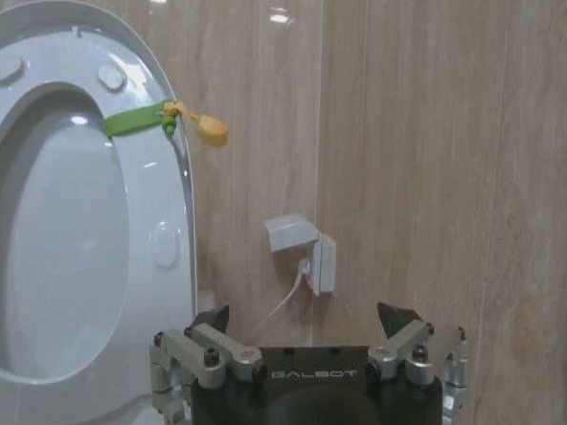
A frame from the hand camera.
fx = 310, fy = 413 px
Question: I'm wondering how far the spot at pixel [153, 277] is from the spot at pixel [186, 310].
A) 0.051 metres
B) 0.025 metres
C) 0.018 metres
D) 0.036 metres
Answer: A) 0.051 metres

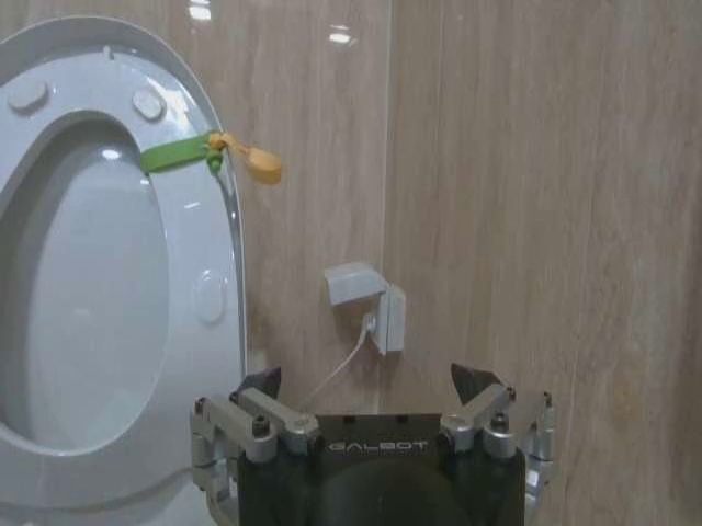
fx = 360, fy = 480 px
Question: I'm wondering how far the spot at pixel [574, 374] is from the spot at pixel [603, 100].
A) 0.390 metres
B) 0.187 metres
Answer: B) 0.187 metres

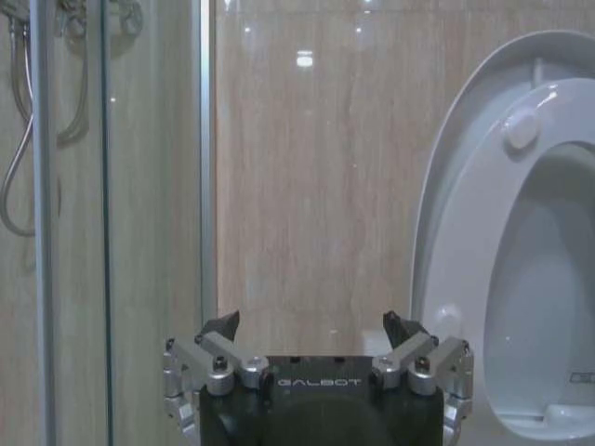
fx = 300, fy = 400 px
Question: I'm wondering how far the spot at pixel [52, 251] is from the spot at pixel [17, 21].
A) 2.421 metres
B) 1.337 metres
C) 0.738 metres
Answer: C) 0.738 metres

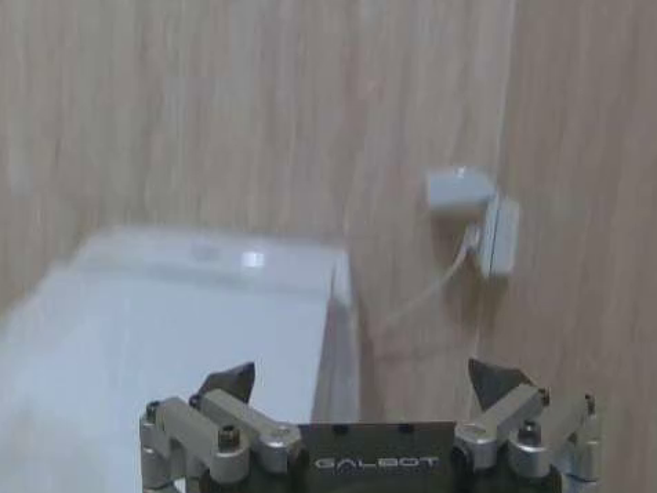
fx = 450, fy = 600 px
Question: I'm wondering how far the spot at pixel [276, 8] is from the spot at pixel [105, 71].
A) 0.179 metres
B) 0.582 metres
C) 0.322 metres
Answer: C) 0.322 metres

